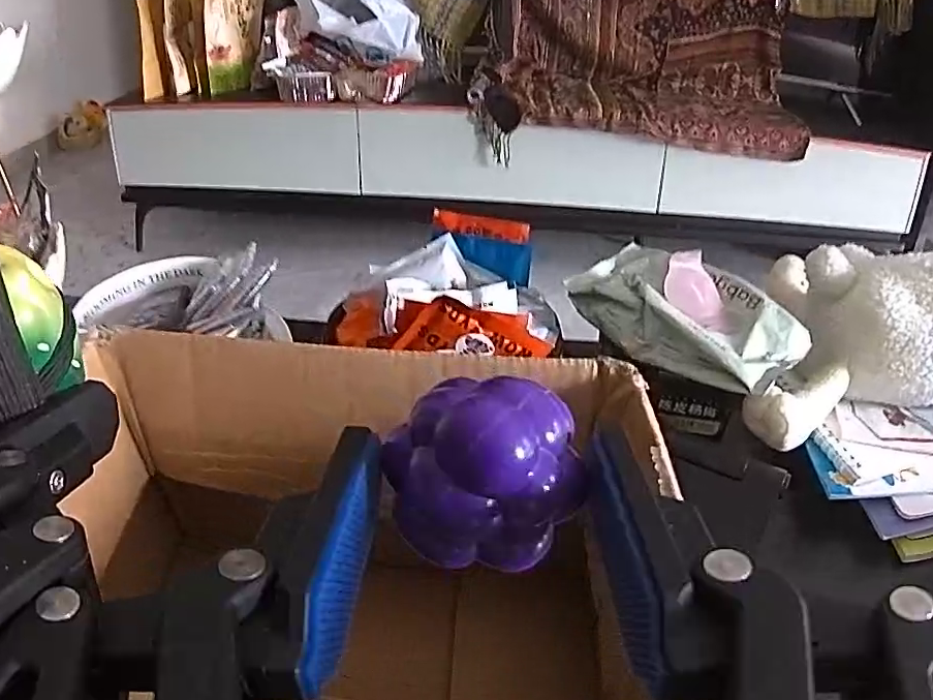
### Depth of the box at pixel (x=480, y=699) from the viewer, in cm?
Depth: 23.7 centimetres.

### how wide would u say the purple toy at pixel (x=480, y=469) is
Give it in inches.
The purple toy at pixel (x=480, y=469): about 1.4 inches.

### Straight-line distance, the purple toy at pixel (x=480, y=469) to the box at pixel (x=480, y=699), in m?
Roughly 0.207 metres.

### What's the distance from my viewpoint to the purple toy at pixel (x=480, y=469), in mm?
The purple toy at pixel (x=480, y=469) sits about 102 millimetres away.

